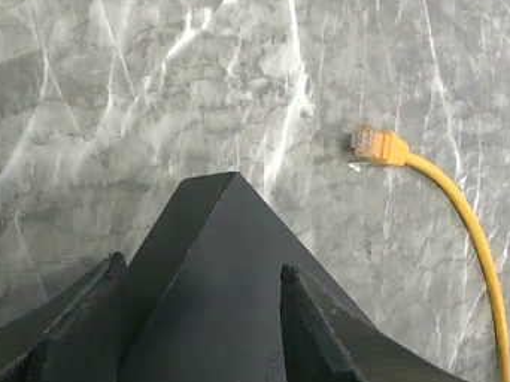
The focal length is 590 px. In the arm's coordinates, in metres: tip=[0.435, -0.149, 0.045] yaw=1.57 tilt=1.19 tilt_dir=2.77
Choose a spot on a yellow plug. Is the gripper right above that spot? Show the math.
Yellow plug: pixel (382, 148)
Where the gripper would land: (188, 275)
Gap right in the picture ≈ 0.116 m
Gap up in the picture ≈ 0.059 m
Picture right, in the arm's axes = (cos(yaw), sin(yaw)) = (cos(1.57), sin(1.57)) = (0.001, 1.000)
Picture up, in the arm's axes = (-sin(yaw), cos(yaw)) = (-1.000, 0.001)
Move = gap right * picture right + gap up * picture up = 0.116 * (0.001, 1.000) + 0.059 * (-1.000, 0.001) = (-0.059, 0.116) m
Target = tip + move = (0.435, -0.149) + (-0.059, 0.116) = (0.376, -0.033) m
Length of the move = sqrt((-0.059)^2 + 0.116^2) = 0.130 m
Lined up (within 0.02 m)? 0.130 >= 0.02, so no
